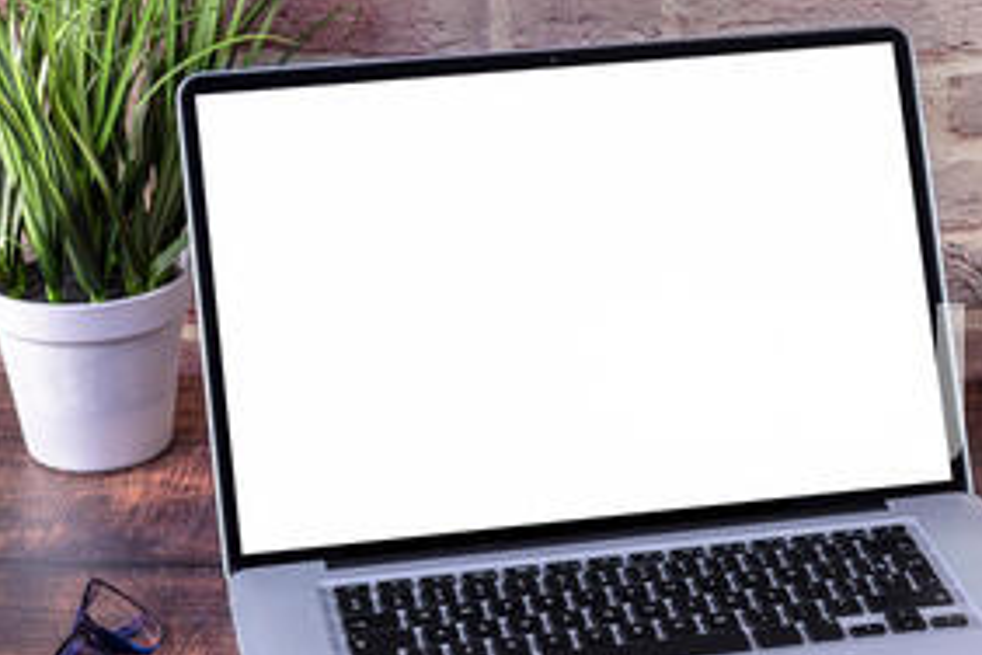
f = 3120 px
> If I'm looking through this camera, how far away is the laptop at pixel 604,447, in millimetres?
Looks like 1485 mm.
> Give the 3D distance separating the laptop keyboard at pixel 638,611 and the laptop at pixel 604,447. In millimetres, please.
Close to 110 mm.
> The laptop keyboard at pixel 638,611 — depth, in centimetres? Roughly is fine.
Maybe 140 cm.
